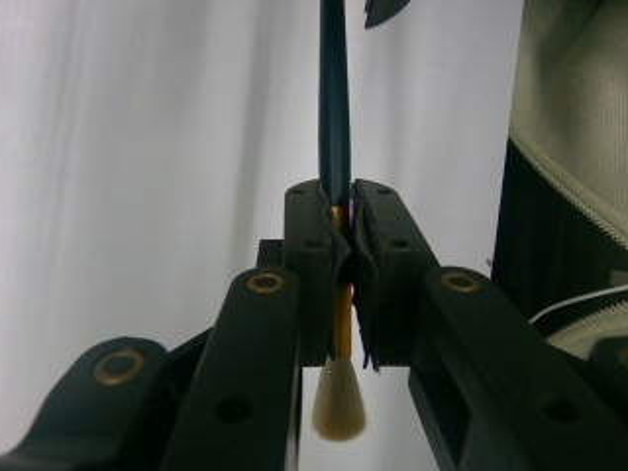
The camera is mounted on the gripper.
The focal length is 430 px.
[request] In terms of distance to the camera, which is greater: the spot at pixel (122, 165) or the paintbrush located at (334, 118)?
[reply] Of the pair the spot at pixel (122, 165) and the paintbrush located at (334, 118), the one farther out is the spot at pixel (122, 165).
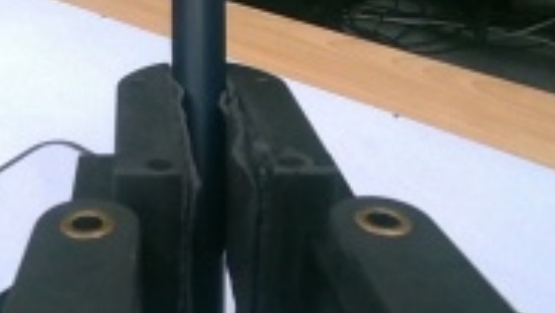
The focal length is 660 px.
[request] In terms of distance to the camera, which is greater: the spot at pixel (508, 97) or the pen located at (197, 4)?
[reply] Of the pair the spot at pixel (508, 97) and the pen located at (197, 4), the one farther out is the spot at pixel (508, 97).
